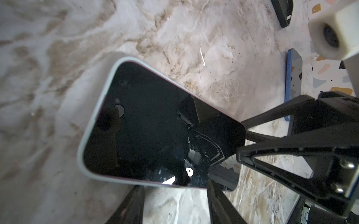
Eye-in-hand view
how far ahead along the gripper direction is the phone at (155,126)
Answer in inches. 1.0in
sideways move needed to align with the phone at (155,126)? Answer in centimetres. left: 1.6cm
